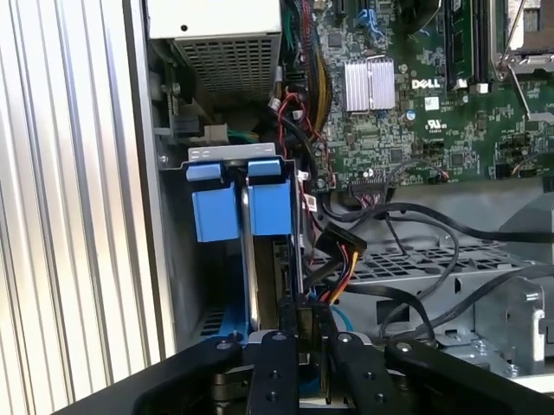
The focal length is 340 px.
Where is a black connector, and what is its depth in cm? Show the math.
Position in the image: (333, 235)
Edge pixels: (333, 258), (348, 232)
Size in pixels = √((348 − 333)² + (258 − 232)²) = 30 px
Actual size ≈ 1.7 cm
Depth = focal length × actual size ÷ size in pixels = 340 × 1.7 ÷ 30 = 19.3 cm
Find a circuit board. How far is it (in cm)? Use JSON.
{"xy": [473, 134], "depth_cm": 32.2}
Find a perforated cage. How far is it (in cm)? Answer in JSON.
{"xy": [234, 67], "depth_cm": 20.5}
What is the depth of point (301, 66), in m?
0.297
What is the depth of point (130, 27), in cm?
15.6
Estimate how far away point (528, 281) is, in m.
0.194
